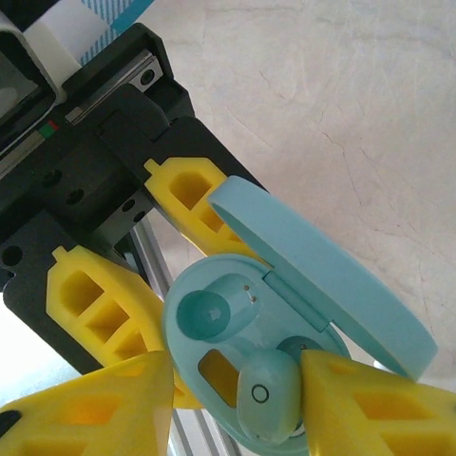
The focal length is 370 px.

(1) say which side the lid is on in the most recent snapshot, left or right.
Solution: right
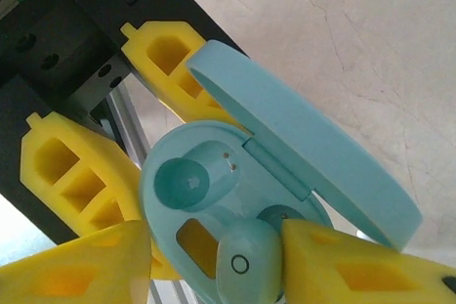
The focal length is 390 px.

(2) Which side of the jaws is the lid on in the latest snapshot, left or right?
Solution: right
